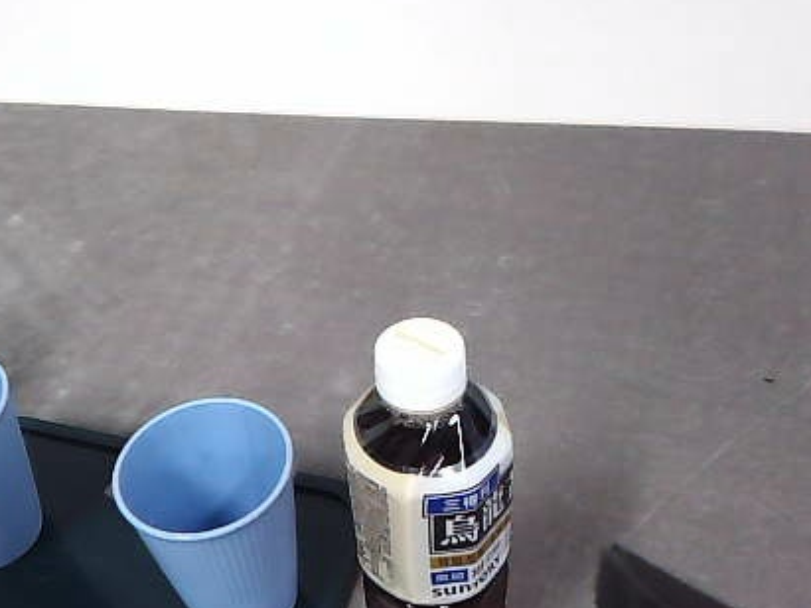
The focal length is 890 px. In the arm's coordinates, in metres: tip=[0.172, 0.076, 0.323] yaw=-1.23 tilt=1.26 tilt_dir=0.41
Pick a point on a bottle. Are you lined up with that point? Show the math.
Bottle: pixel (429, 447)
Going straight down, the gripper lands: below the image
Error right in the image: about 0.028 m
Error up in the image: about 0.140 m
Image right, in the arm's axes = (cos(yaw), sin(yaw)) = (cos(-1.23), sin(-1.23)) = (0.334, -0.942)
Image up, in the arm's axes = (-sin(yaw), cos(yaw)) = (0.942, 0.334)
Move = error right * image right + error up * image up = 0.028 * (0.334, -0.942) + 0.140 * (0.942, 0.334) = (0.141, 0.020) m
New position = tip + move = (0.172, 0.076) + (0.141, 0.020) = (0.313, 0.096) m
Length of the move = sqrt(0.141^2 + 0.020^2) = 0.142 m
Lined up (within 0.02 m)? 0.142 >= 0.02, so no
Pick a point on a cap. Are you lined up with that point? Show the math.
Cap: pixel (421, 352)
Going straight down, the gripper lands: below the image
Error right in the image: about 0.030 m
Error up in the image: about 0.155 m
Image right, in the arm's axes = (cos(yaw), sin(yaw)) = (cos(-1.23), sin(-1.23)) = (0.334, -0.942)
Image up, in the arm's axes = (-sin(yaw), cos(yaw)) = (0.942, 0.334)
Move = error right * image right + error up * image up = 0.030 * (0.334, -0.942) + 0.155 * (0.942, 0.334) = (0.156, 0.024) m
New position = tip + move = (0.172, 0.076) + (0.156, 0.024) = (0.328, 0.100) m
Length of the move = sqrt(0.156^2 + 0.024^2) = 0.158 m
Lined up (within 0.02 m)? 0.158 >= 0.02, so no
